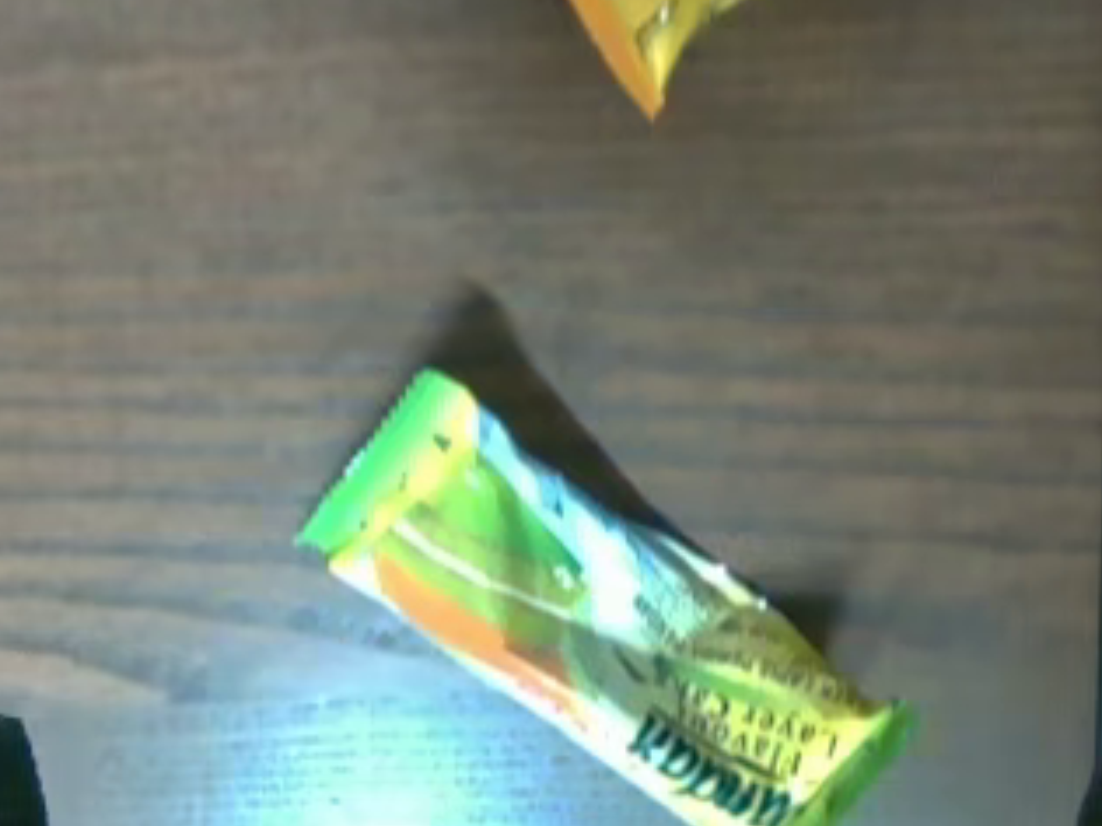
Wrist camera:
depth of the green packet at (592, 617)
approx. 227 millimetres
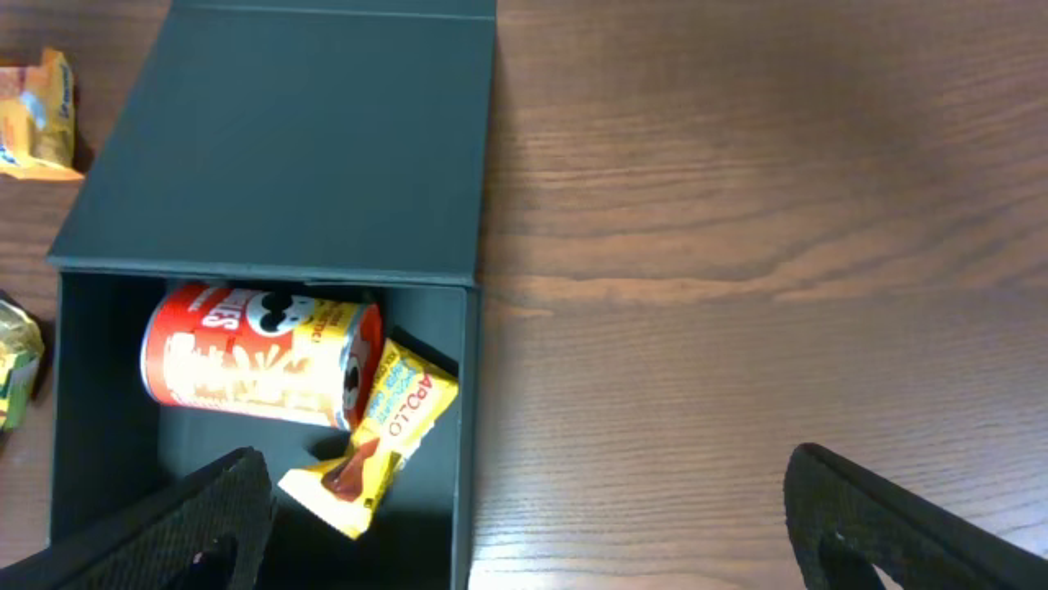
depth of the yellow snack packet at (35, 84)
approx. 303 millimetres
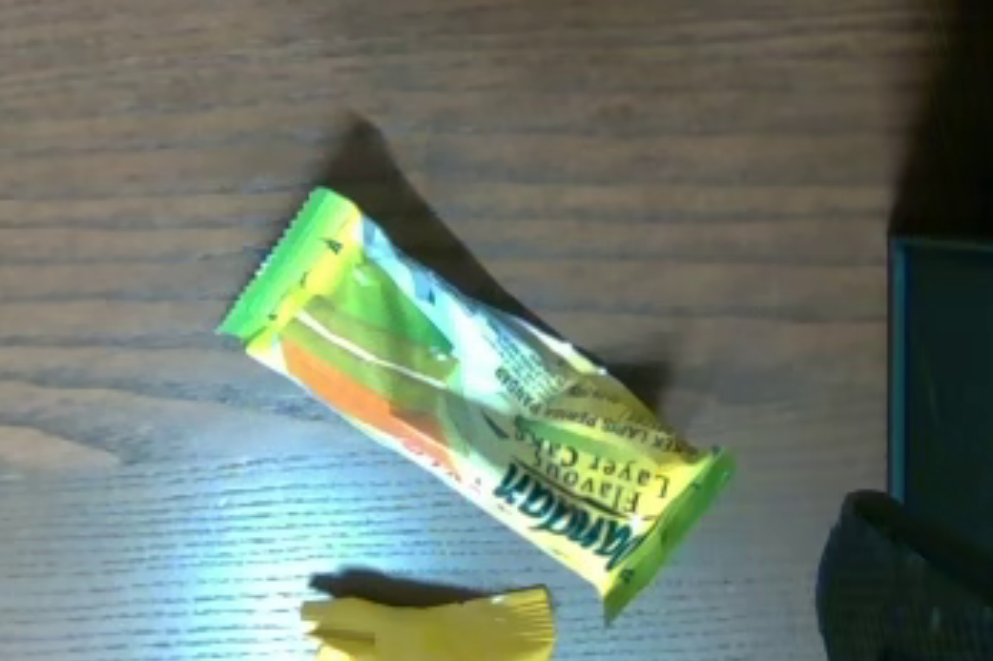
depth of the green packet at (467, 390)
approx. 224 millimetres
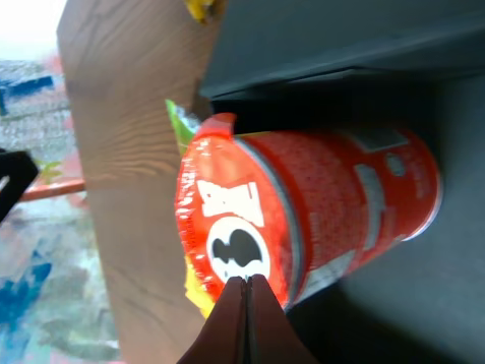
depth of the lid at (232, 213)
approx. 115 millimetres
